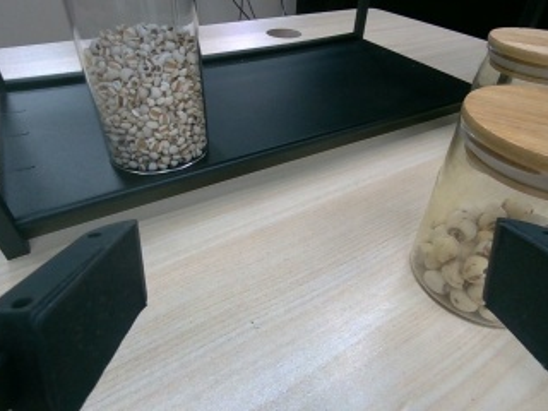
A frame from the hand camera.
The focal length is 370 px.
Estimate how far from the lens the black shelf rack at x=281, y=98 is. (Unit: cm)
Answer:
34.6 cm
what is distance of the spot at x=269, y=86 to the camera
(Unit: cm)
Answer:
36.7 cm
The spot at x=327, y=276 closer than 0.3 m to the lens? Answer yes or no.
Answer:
yes
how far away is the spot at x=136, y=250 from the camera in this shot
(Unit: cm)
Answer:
9.2 cm
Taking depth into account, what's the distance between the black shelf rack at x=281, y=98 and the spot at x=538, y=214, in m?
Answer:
0.255 m
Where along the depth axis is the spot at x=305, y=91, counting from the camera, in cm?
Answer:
36.0 cm
